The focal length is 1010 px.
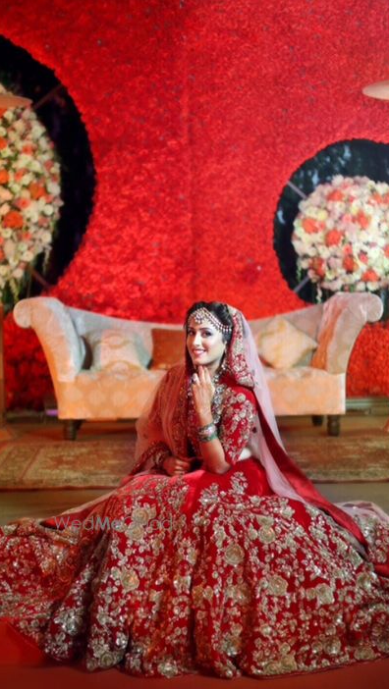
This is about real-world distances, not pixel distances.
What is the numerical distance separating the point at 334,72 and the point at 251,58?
64 cm

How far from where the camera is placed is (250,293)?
25.7ft

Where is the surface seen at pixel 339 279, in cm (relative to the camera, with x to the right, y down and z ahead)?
(112, -50, 776)

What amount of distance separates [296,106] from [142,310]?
1.95 meters

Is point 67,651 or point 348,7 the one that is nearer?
point 67,651

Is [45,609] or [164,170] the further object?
[164,170]

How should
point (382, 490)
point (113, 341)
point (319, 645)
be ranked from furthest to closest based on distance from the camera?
1. point (113, 341)
2. point (382, 490)
3. point (319, 645)

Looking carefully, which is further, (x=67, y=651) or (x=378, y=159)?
(x=378, y=159)

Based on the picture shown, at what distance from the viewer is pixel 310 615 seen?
2.79 m

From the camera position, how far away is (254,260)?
7803 millimetres

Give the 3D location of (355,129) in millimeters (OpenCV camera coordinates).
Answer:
(1234, -1657, 7762)

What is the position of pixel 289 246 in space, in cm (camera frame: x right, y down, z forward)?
(73, -76, 779)

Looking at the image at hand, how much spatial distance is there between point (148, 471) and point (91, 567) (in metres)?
0.53

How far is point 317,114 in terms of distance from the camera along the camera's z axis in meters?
7.72

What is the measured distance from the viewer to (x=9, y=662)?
279 cm

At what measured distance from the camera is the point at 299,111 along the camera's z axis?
7.72m

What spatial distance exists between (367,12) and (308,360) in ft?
9.15

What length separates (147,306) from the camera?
7768mm

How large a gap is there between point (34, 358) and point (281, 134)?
8.37 ft

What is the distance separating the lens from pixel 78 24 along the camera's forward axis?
7.53 metres

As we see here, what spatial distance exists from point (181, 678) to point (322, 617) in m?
0.43

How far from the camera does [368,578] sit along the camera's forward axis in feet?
9.89

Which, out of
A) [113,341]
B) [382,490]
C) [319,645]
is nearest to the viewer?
[319,645]
